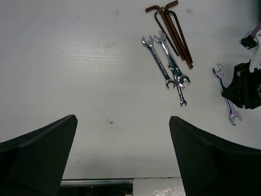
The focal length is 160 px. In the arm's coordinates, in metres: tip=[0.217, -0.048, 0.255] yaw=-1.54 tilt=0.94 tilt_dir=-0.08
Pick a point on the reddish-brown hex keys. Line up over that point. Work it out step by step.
Reddish-brown hex keys: pixel (173, 28)
Spot straight below the gripper: (111, 111)
Gap right in the picture ≈ 0.151 m
Gap up in the picture ≈ 0.209 m
Picture right, in the arm's axes = (cos(yaw), sin(yaw)) = (cos(-1.54), sin(-1.54)) = (0.031, -1.000)
Picture up, in the arm's axes = (-sin(yaw), cos(yaw)) = (1.000, 0.031)
Move = gap right · picture right + gap up · picture up = 0.151 · (0.031, -1.000) + 0.209 · (1.000, 0.031) = (0.214, -0.145) m
New position = tip + move = (0.217, -0.048) + (0.214, -0.145) = (0.431, -0.193) m
Distance to move = √(0.214² + (-0.145)²) = 0.258 m
Lined up already (within 0.02 m)? 0.258 ≥ 0.02, so no
